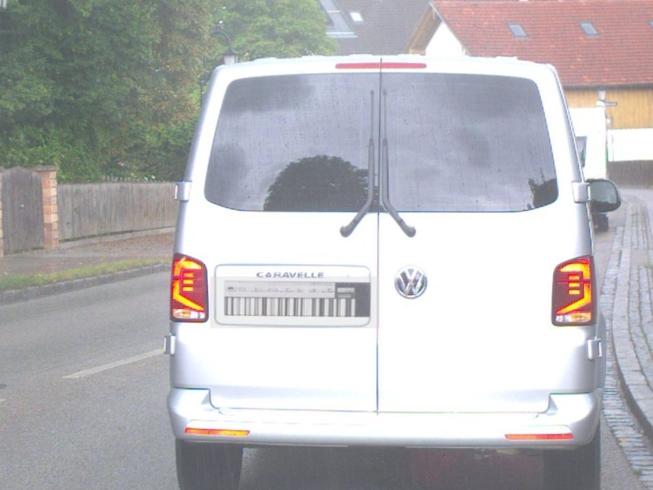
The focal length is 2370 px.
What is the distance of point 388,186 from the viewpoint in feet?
31.4

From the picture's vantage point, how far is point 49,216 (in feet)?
129

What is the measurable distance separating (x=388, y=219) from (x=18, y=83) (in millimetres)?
30225

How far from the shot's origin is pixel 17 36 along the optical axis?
41.4 m

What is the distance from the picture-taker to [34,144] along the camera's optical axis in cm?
4025

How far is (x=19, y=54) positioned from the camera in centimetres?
3983

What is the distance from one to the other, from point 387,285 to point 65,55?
1277 inches

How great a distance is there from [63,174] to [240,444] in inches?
1240

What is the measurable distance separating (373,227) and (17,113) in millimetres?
29995

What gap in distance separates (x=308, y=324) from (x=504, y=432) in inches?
35.7

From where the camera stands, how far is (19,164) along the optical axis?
130 ft

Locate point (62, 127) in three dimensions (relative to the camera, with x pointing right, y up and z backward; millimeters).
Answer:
(-4606, 2040, -41185)

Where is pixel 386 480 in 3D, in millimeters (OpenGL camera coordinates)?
(239, -939, -9528)

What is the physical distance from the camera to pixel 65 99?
131 ft

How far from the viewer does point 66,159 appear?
41.4m

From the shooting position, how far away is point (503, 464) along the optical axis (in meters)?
9.54

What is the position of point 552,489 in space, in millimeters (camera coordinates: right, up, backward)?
(900, -969, -9518)

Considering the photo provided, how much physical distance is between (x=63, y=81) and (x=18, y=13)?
1.47 meters
